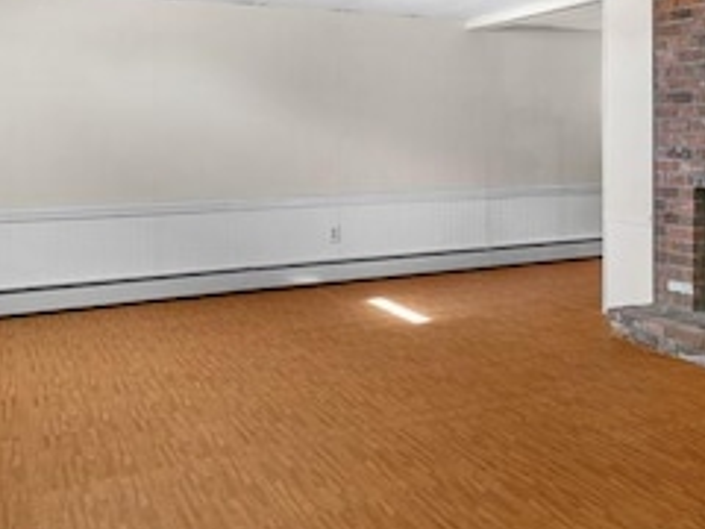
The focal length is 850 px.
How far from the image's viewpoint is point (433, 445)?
149 inches

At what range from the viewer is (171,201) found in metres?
7.21

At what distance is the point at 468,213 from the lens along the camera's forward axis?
8118mm

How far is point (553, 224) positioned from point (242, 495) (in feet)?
18.7

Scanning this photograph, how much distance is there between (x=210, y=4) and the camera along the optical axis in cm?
708

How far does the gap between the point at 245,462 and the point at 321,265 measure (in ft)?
13.0

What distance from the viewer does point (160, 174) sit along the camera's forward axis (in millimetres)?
7158

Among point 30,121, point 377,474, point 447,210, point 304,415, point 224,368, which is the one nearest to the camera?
point 377,474

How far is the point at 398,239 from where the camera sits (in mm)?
7897

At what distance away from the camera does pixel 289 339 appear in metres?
5.81

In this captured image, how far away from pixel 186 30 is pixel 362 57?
4.93 feet

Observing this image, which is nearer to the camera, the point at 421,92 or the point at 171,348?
the point at 171,348

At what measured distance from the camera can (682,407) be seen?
402 cm

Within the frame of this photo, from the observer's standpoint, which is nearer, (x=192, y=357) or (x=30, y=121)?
(x=192, y=357)

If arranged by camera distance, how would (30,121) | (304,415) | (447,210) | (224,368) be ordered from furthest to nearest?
(447,210), (30,121), (224,368), (304,415)

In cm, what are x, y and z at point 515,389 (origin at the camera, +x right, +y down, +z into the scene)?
(86, 63, 448)

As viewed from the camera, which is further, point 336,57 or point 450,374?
point 336,57

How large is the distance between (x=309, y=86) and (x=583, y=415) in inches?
172

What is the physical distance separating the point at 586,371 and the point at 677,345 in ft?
1.98

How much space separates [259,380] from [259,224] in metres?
2.74

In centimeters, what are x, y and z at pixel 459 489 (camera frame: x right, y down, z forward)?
(42, 81, 332)

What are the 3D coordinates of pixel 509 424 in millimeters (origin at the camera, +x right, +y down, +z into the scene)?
(730, 711, 3965)

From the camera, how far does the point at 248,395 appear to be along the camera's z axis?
15.3ft
